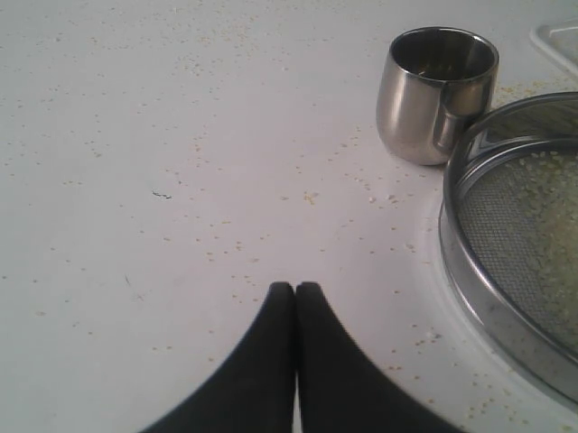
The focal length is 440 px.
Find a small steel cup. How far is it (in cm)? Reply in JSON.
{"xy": [454, 83], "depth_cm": 27.0}
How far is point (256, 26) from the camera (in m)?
0.498
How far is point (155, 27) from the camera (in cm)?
50.8
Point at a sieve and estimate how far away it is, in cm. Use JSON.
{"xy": [508, 216], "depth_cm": 29.1}
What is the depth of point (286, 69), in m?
0.437
